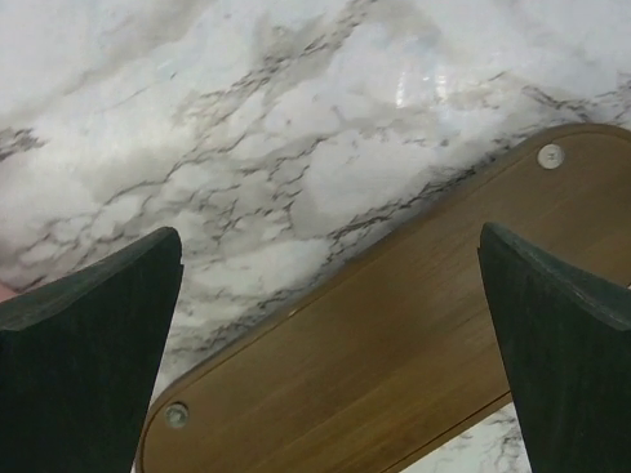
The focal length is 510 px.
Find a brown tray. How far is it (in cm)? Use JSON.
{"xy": [378, 367], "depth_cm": 24.7}
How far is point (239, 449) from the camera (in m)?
0.253
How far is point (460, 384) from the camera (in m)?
0.246
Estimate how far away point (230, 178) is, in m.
0.268
